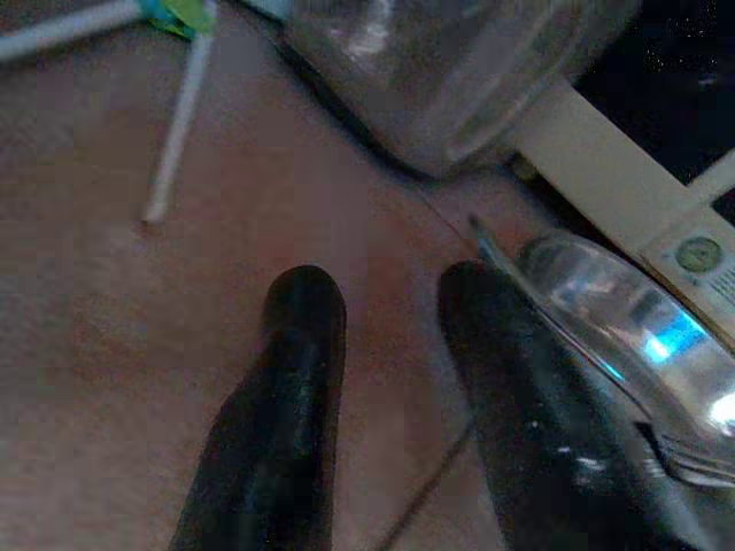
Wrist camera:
<question>Of the spot at [106, 181] and the spot at [705, 424], which is a longer way from the camera?</question>
<answer>The spot at [705, 424].</answer>
<question>Of the spot at [36, 326] and the spot at [222, 175], which is a longer way from the camera?</question>
<answer>The spot at [222, 175].</answer>
<question>Of the spot at [61, 227] and the spot at [136, 141], which is a longer way from the camera?</question>
<answer>The spot at [136, 141].</answer>
<question>what is distance of the spot at [485, 53] to the camera</question>
<answer>170 mm.</answer>
<question>Length of the straight line joining the spot at [222, 175] and the spot at [106, 181]?</question>
<answer>36 mm.</answer>
<question>How far is the spot at [61, 227] from the spot at [136, 141]?</question>
<answer>41 mm.</answer>
